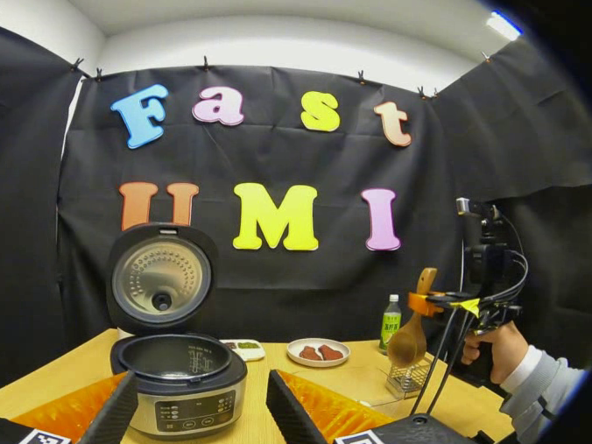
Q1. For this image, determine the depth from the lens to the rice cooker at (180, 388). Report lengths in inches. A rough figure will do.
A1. The z-distance from the camera to the rice cooker at (180, 388) is 11 in.

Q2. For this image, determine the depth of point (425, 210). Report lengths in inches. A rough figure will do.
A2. The z-distance from the camera to point (425, 210) is 47 in.

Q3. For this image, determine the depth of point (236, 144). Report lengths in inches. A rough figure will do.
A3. The z-distance from the camera to point (236, 144) is 43 in.

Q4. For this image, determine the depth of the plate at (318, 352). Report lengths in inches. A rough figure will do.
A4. The z-distance from the camera to the plate at (318, 352) is 31 in.

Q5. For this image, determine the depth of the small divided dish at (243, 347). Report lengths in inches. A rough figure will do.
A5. The z-distance from the camera to the small divided dish at (243, 347) is 30 in.

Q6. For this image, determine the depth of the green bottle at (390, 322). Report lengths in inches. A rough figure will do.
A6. The z-distance from the camera to the green bottle at (390, 322) is 32 in.

